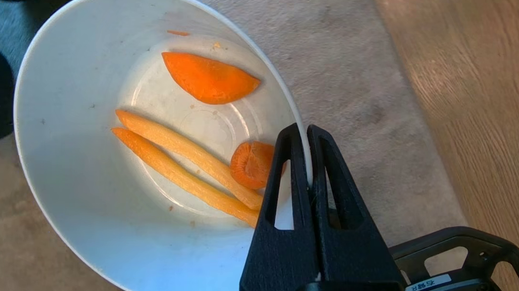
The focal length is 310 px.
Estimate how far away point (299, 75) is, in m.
0.73
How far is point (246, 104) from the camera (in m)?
0.14
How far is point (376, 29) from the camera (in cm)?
68.5
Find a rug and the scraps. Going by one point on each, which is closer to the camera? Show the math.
Rug: pixel (336, 35), depth ≈ 70.0 cm
Scraps: pixel (207, 78), depth ≈ 13.5 cm
Depths: 13.5 < 70.0
Answer: scraps
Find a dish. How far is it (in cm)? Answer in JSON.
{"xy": [83, 172], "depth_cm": 14.2}
